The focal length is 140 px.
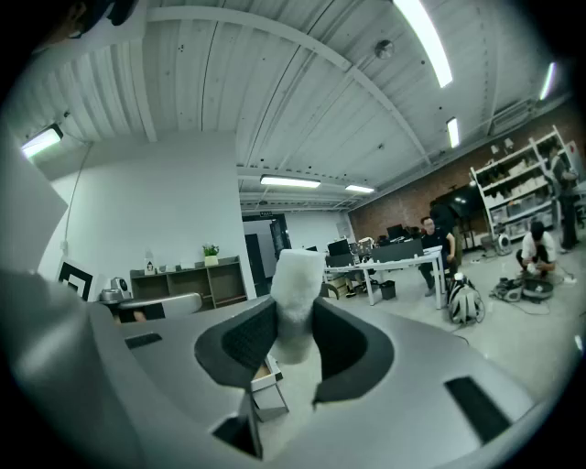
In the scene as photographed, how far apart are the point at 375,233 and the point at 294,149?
3.836 m

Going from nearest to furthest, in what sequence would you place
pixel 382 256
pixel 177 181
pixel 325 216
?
1. pixel 177 181
2. pixel 382 256
3. pixel 325 216

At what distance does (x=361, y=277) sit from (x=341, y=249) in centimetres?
74.3

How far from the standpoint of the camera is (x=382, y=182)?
372.6cm

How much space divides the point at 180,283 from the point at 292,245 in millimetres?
3319

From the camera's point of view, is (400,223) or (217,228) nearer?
(217,228)

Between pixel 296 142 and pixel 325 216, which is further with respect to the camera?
pixel 325 216

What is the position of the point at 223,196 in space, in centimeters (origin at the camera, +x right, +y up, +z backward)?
(-67.4, 33.9, -119.8)

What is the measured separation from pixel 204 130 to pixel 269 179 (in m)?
1.101

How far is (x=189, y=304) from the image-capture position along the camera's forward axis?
0.133 m

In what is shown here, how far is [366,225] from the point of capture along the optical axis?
4.569 metres

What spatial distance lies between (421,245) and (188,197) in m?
2.594

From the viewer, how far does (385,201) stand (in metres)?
3.941

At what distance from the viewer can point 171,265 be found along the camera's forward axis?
2.787 ft

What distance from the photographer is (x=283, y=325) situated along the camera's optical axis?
0.097 metres

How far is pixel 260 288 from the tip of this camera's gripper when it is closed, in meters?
4.245

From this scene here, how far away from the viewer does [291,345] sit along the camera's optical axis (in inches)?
3.89

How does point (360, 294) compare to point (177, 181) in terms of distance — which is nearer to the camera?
point (177, 181)

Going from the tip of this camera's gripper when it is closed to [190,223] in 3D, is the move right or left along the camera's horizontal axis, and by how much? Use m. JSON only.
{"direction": "left", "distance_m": 0.872}

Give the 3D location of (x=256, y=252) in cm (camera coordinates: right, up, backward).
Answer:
(-117.8, -61.4, -411.3)

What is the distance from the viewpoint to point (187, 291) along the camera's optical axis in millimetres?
855

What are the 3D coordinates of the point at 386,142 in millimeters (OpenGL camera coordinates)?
(1740, 1711, -2067)

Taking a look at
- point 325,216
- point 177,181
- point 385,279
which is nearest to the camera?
point 177,181

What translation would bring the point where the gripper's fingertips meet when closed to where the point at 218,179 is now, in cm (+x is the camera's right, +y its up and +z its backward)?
(-74.8, 56.7, -110.0)

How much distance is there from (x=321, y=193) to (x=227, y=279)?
10.996ft

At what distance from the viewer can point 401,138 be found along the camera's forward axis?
1951 mm

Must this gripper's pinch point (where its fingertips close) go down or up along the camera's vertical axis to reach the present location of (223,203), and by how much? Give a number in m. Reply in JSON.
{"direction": "up", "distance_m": 0.317}
